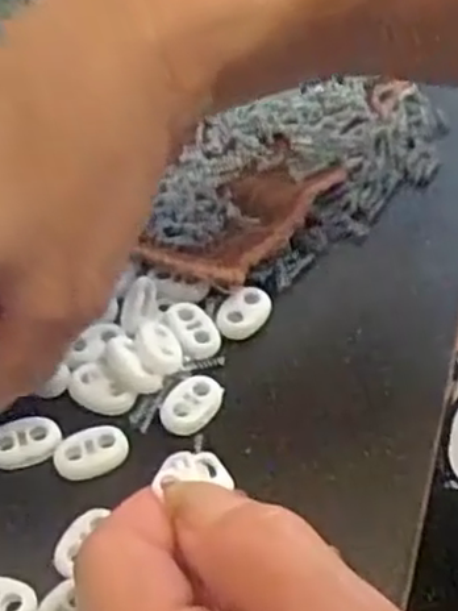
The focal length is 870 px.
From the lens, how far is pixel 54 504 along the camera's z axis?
0.850 ft

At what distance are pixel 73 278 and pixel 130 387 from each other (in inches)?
2.34

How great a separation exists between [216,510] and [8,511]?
102mm

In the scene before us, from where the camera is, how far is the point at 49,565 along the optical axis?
0.238 m

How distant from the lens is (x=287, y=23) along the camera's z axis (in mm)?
221

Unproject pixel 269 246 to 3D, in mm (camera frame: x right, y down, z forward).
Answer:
(14, -20, 314)

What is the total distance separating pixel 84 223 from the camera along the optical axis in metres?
0.225

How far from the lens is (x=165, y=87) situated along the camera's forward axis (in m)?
0.218

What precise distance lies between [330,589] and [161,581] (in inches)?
1.34

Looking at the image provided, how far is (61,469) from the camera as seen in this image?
260mm

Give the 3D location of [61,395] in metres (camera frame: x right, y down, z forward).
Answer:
(-0.054, 0.030, 0.283)

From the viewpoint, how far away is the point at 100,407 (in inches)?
10.88

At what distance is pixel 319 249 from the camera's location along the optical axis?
0.330 m

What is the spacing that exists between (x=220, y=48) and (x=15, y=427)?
128 millimetres

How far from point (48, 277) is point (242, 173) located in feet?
0.461

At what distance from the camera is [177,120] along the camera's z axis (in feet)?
0.728

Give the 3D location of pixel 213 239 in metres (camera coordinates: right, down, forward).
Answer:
(-0.005, -0.023, 0.327)
